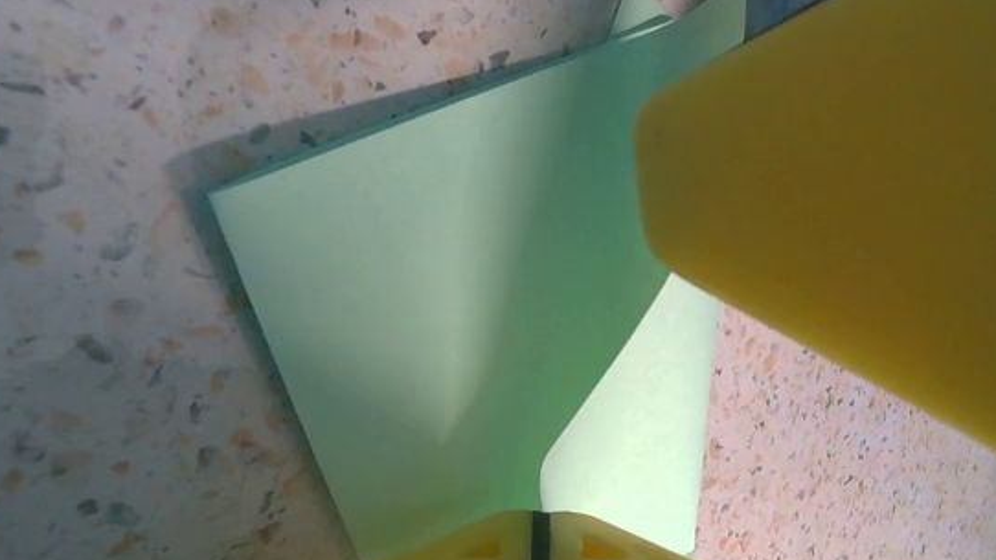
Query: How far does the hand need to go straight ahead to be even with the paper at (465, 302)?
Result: ~18 millimetres.
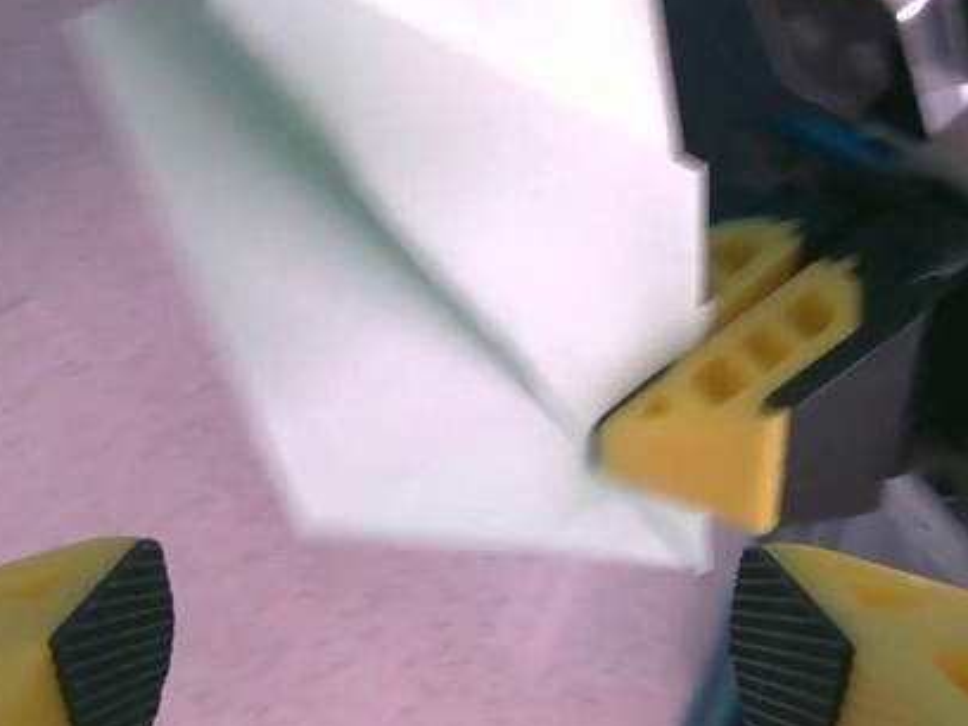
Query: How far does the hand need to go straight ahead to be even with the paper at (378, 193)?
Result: ~67 millimetres.
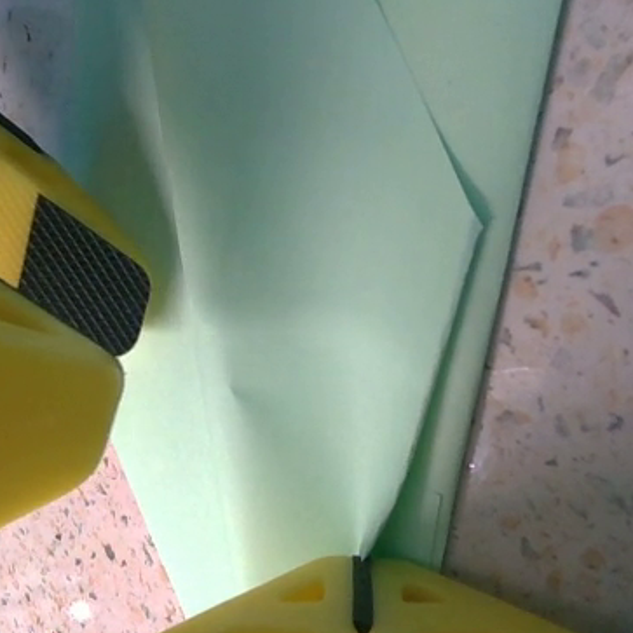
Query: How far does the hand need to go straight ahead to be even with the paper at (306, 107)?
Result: ~25 millimetres.
